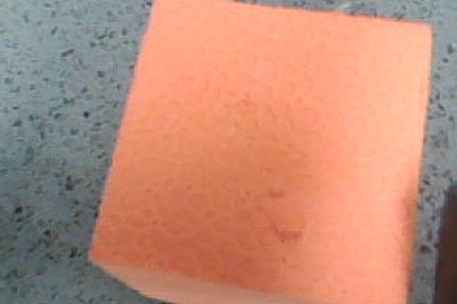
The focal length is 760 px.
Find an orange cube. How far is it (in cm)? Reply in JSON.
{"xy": [261, 198], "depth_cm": 14.5}
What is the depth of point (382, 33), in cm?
15.4
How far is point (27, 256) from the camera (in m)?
0.213
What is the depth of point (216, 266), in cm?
14.2
